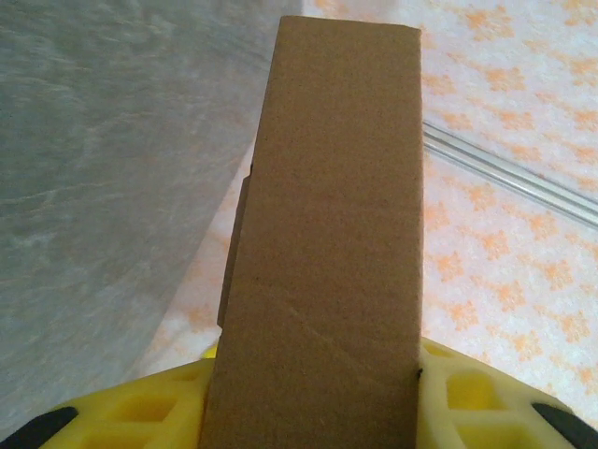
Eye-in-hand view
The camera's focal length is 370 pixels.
(1) how far away is the surface at [453, 36] from the surface at [309, 307]
I need it in mm.
Solution: Around 471 mm.
(2) Camera distance of the surface at [453, 36]? I need it in mm.
Solution: About 436 mm.
(3) Find out if the surface at [265, 230] is farther than 40 mm from the camera
Answer yes or no.
Solution: yes
(4) Tell me the distance between the surface at [363, 244] and the surface at [241, 405]. I need it in mm.
Solution: Around 42 mm, point to point.
(5) Estimate depth: the surface at [570, 132]. I need it in mm.
Solution: Its depth is about 499 mm.
